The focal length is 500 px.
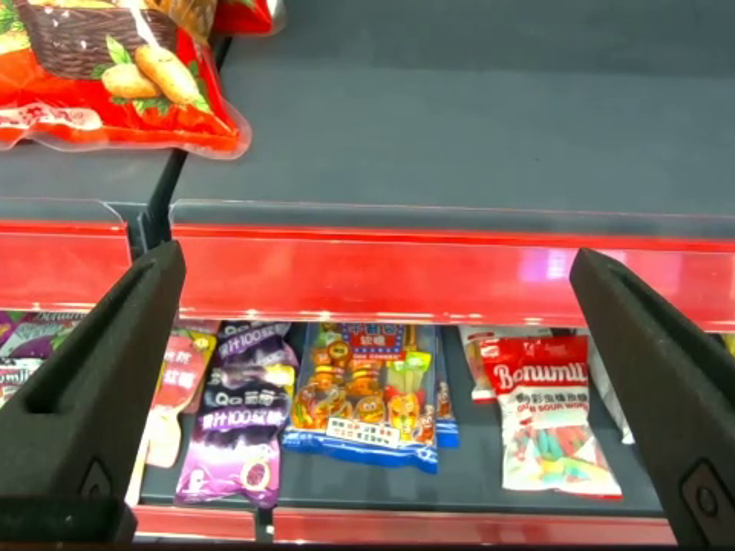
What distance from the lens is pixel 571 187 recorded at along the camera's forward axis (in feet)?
0.712

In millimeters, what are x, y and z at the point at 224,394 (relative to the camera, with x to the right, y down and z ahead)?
(-157, 131, 548)

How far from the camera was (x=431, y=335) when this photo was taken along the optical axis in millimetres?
588

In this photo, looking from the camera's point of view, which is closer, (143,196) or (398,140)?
(143,196)

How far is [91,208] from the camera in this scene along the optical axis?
0.652 feet

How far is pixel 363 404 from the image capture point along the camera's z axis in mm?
519

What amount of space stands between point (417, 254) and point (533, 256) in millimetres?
46

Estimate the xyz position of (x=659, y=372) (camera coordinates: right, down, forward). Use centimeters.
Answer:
(5.2, 1.7, 9.3)

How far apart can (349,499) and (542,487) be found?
0.190 meters

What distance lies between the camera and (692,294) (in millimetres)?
211

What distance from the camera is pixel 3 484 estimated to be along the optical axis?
63 mm

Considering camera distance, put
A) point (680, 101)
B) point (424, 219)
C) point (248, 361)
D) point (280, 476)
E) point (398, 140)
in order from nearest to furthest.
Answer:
point (424, 219) → point (398, 140) → point (680, 101) → point (280, 476) → point (248, 361)

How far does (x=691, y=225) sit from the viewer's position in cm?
20.4

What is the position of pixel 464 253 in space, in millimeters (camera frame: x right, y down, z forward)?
(38, -8, 201)

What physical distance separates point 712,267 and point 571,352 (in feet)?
1.280

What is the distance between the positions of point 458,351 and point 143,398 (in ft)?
1.732

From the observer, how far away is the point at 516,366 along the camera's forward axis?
0.562 m

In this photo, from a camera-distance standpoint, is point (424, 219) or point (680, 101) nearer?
point (424, 219)

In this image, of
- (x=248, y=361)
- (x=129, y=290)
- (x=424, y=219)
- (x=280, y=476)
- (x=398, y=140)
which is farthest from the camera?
(x=248, y=361)

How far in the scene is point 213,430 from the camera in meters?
0.521

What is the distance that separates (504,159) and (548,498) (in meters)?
0.402

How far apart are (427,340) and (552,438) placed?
0.528ft

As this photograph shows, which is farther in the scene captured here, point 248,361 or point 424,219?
point 248,361
